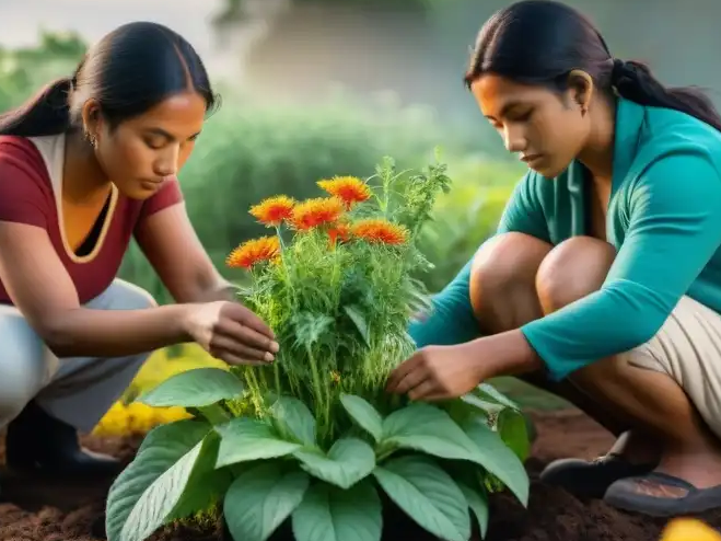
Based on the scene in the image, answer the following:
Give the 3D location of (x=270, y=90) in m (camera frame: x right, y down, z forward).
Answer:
(-0.67, -1.35, 9.67)

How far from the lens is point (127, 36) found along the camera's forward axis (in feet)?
8.72

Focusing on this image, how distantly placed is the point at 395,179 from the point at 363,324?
339mm

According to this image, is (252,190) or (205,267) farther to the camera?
(252,190)

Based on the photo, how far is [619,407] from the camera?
279 centimetres

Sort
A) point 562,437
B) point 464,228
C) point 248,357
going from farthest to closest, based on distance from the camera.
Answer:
point 464,228 > point 562,437 > point 248,357

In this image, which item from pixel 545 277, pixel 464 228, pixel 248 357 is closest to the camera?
pixel 248 357

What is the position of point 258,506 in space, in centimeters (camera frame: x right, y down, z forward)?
(-18, 41, 229)

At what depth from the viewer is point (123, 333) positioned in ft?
8.66

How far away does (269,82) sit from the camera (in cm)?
1029

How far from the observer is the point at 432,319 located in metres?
2.99

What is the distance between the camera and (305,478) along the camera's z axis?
2337 mm

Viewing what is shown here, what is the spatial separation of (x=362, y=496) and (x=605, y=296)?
0.60 m

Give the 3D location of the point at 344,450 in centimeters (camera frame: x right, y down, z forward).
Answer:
(-3, 32, 231)

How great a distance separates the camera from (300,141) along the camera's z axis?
5.79 m

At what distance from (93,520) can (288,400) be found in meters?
0.63

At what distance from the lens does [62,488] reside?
10.4 ft

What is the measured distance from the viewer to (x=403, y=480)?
7.61ft

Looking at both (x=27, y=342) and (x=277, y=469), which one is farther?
(x=27, y=342)

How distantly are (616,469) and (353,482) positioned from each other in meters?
0.96

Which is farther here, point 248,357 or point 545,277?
point 545,277

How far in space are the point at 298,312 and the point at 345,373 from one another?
159 mm

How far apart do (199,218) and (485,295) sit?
8.80 ft
